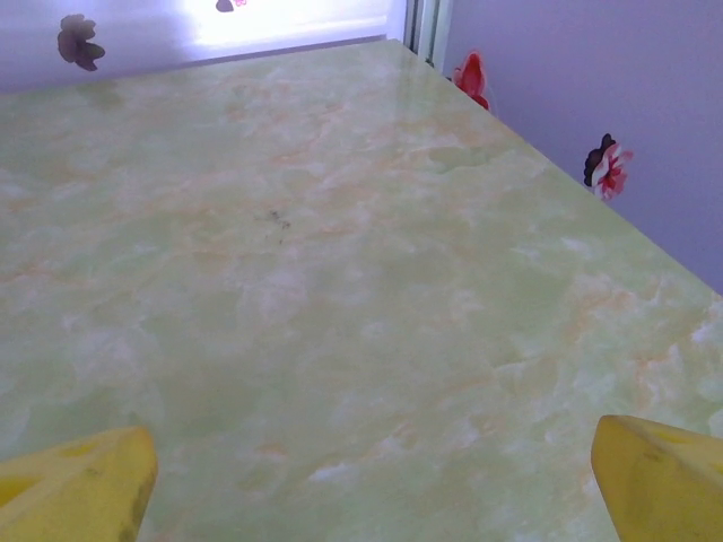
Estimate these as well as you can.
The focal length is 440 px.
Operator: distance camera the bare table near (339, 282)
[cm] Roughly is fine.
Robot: 22 cm
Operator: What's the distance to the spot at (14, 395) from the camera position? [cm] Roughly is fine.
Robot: 17 cm
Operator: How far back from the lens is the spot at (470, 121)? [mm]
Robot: 328 mm
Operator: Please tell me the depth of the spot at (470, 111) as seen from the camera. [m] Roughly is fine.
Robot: 0.34 m
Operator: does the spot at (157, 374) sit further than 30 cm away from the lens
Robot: no
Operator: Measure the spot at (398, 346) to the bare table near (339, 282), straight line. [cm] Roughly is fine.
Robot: 5 cm
